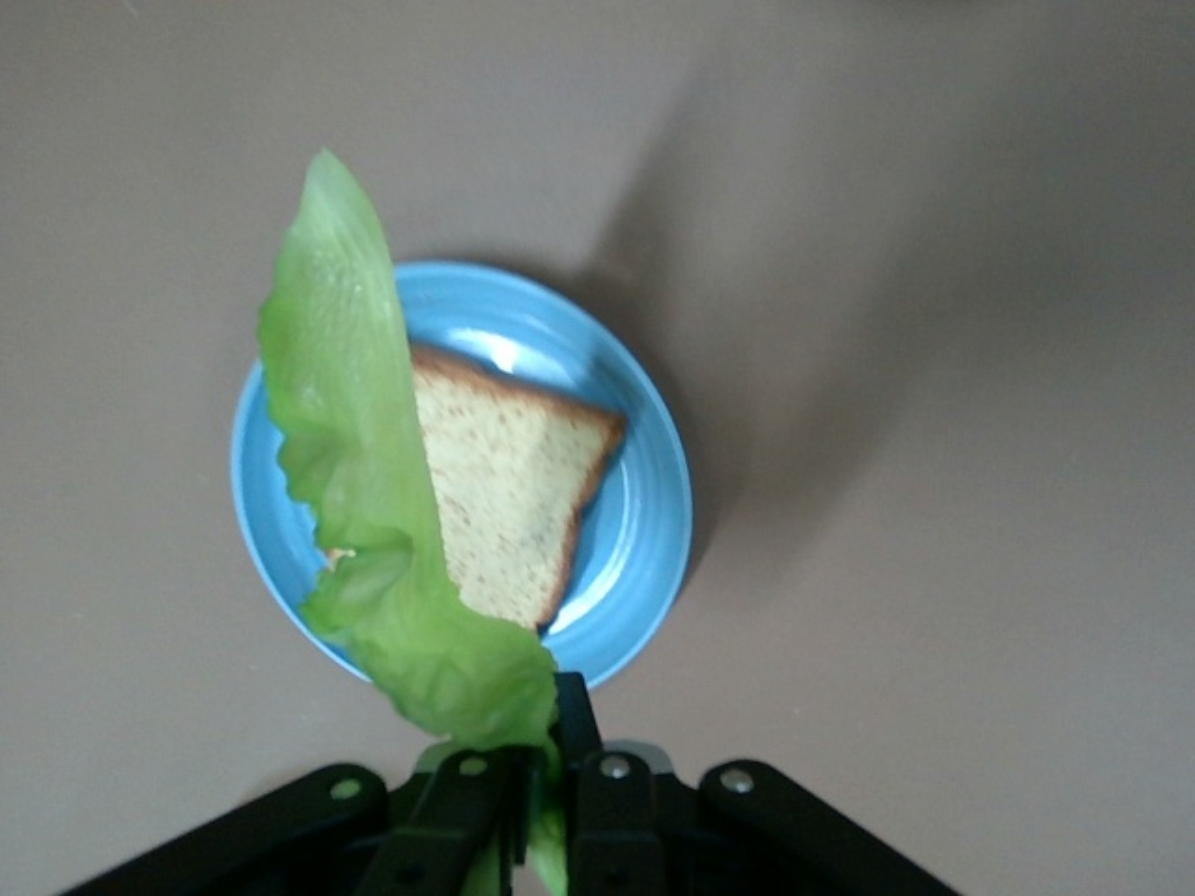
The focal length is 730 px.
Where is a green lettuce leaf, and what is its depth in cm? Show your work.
Position in the image: (467, 672)
Edges: (278, 258), (470, 746)
Apparent span = √((470 - 278)² + (746 - 258)²) = 524 px
Real span ≈ 9.1 cm
Distance = focal length × real span / apparent span = 730 × 9.1 / 524 = 12.7 cm
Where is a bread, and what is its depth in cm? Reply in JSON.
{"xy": [520, 452], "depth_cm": 29.5}
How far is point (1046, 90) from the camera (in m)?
0.25
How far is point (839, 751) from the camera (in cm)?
33.9
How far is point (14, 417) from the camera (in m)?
0.36
